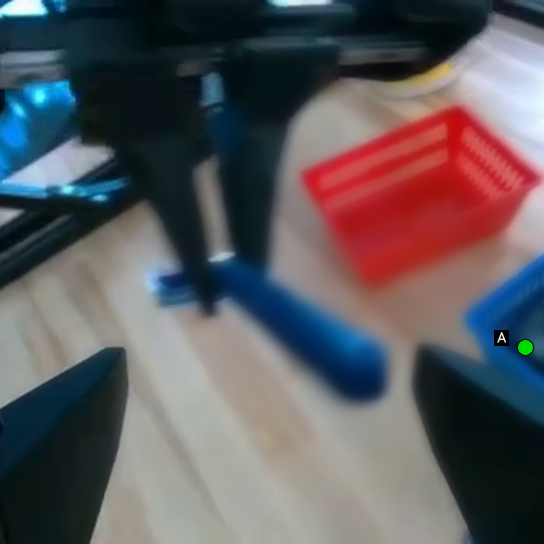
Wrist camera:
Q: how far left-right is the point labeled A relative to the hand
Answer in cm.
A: Right by 17.1 cm
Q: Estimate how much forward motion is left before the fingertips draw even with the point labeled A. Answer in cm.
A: 19.5 cm
